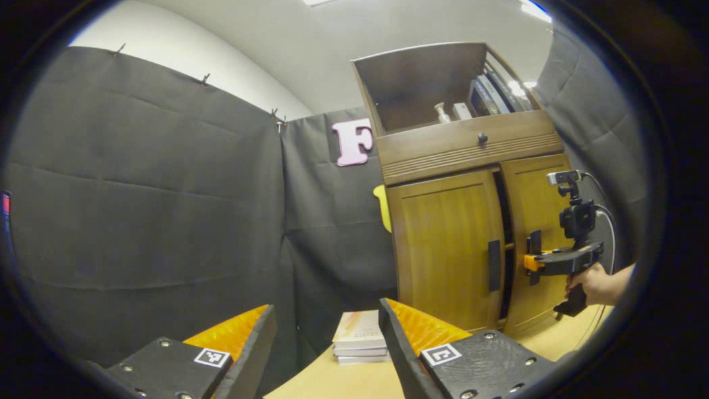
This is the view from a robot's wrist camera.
Q1. nearer the camera? the spot at (418, 301) or the spot at (322, 107)
A1. the spot at (418, 301)

Q2. i need the depth for the spot at (177, 172)
A2. about 62.0cm

Q3. Let me know whether the spot at (301, 349) is farther from the camera than 60cm.
A3. yes

Q4. between the spot at (376, 356) and the spot at (380, 76) which is further from camera
A4. the spot at (380, 76)

